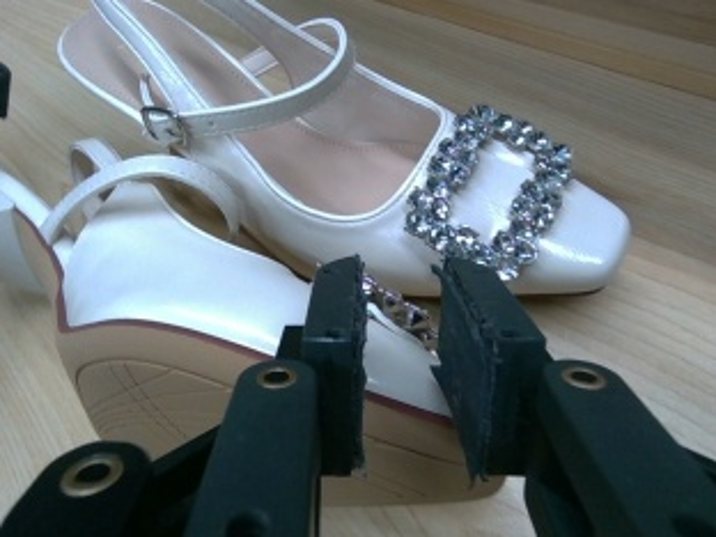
Q1. So how far away from us is the surface at x=558, y=191 in this picture, in centimetres? Round it. Leave out the unit.
A1. 15

Q2. From the surface at x=51, y=361, how far is the surface at x=483, y=125, in centimetres? Round it. Leave out the unit.
A2. 19

Q3. Work out whether the surface at x=51, y=361 or the surface at x=483, y=125 is the more distant one.
A3. surface at x=51, y=361

Q4. Give me the depth of the surface at x=120, y=251. I need it in centimetres. Round it. Leave out the unit.
A4. 12

Q5. From the surface at x=558, y=191, how far is the surface at x=368, y=267, in centimetres? Round it. Leave out the unit.
A5. 6

